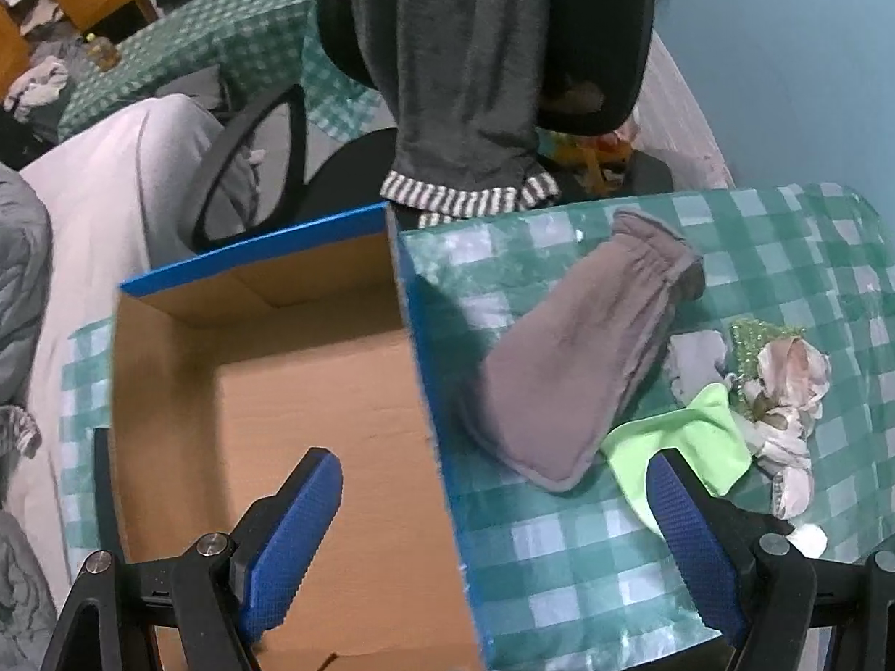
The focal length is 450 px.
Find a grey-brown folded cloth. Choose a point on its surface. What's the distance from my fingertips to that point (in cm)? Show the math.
Where the fingertips would meet: at (491, 447), depth ≈ 13.1 cm
Grey-brown folded cloth: at (582, 365), depth ≈ 30.3 cm
Ahead = object depth − fingertip depth = 30.3 − 13.1 = 17.2 cm
Right of the fingertips ≈ 6.2 cm
Down from the fingertips ≈ -1.2 cm
Total distance = √(ahead² + right² + down²) = √(17.2² + 6.2² + (-1.2)²) = 18.3 cm
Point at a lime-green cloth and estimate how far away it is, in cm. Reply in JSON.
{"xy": [690, 438], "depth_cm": 29.1}
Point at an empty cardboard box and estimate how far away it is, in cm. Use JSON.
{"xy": [292, 423], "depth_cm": 32.3}
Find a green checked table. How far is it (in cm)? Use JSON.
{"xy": [806, 264], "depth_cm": 35.7}
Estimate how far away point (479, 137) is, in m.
0.592
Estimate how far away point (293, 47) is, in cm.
109.5
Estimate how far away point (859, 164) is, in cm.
39.2
